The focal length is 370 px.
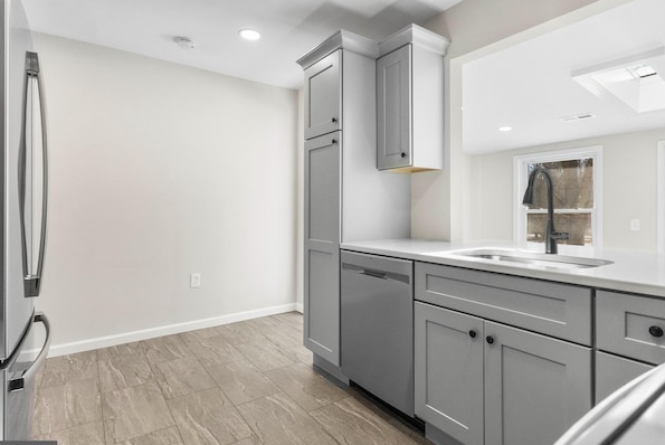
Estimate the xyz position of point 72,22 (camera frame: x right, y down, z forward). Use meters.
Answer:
(-1.81, -1.39, 2.64)

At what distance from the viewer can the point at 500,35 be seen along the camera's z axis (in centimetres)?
210

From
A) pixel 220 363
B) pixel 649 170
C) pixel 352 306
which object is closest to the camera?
pixel 352 306

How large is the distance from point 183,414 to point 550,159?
228 inches

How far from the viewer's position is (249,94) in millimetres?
3669

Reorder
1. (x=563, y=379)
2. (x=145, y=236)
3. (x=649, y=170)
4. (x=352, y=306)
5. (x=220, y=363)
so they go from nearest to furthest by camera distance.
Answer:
(x=563, y=379), (x=352, y=306), (x=220, y=363), (x=145, y=236), (x=649, y=170)

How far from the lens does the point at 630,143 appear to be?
4708 mm

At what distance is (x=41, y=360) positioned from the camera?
3.65 feet

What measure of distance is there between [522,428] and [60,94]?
348 centimetres

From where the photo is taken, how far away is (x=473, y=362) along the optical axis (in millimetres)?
1500

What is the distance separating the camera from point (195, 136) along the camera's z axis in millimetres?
3358

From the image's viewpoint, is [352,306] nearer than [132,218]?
Yes

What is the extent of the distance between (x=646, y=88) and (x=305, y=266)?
10.9ft

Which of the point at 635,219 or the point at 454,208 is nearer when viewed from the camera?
the point at 454,208

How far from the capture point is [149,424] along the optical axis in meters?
1.91

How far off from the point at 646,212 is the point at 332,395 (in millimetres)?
4655

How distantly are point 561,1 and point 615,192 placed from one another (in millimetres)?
4061

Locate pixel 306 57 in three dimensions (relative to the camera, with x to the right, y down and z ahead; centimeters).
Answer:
(-18, -115, 262)

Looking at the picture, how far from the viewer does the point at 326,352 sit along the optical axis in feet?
7.90

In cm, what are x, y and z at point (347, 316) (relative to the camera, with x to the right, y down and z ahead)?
(9, 57, 224)

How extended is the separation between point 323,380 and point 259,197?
197cm

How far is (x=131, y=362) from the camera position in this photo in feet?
8.75
